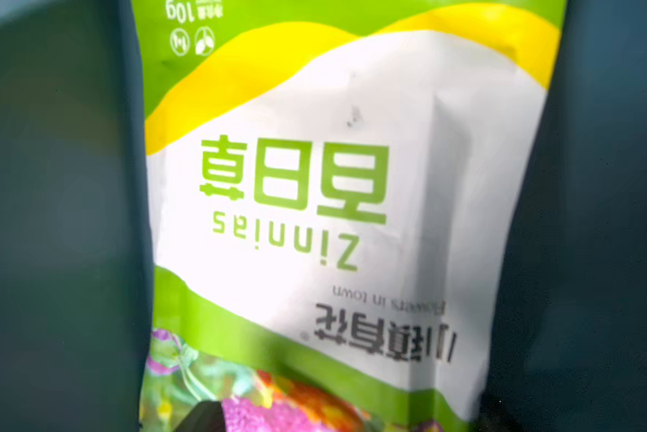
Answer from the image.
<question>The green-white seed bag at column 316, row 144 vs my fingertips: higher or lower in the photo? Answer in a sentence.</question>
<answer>The green-white seed bag at column 316, row 144 is higher in the photo.</answer>
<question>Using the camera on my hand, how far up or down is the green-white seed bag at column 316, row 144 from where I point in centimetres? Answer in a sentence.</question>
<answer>According to the wrist camera, the green-white seed bag at column 316, row 144 sits relative to the claw's center line at 5.8 cm up.</answer>
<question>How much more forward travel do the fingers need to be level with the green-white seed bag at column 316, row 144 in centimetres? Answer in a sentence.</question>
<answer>The fingertips would draw level with the green-white seed bag at column 316, row 144 after a forward move of 2.4 cm.</answer>
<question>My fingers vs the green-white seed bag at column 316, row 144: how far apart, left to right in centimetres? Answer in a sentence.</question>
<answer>Relative to the jaws, the side-to-side position of the green-white seed bag at column 316, row 144 is 0.5 cm to the left.</answer>
